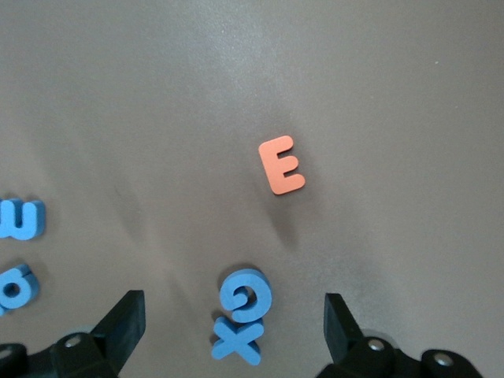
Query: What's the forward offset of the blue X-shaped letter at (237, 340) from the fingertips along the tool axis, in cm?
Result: I'd say 2.6cm.
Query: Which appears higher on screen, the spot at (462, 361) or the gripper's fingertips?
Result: In the 2D image, the gripper's fingertips appear higher than the spot at (462, 361).
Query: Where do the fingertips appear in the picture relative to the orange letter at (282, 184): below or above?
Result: In the picture, the fingertips are below the orange letter at (282, 184).
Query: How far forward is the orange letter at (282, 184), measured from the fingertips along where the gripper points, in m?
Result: 0.022m from the fingertips.
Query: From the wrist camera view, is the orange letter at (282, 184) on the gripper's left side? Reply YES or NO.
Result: NO
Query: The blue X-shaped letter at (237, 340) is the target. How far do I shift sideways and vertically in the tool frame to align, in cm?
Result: It's 0.1cm left and 3.5cm down.
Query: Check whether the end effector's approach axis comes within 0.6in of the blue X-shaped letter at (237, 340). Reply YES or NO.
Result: NO
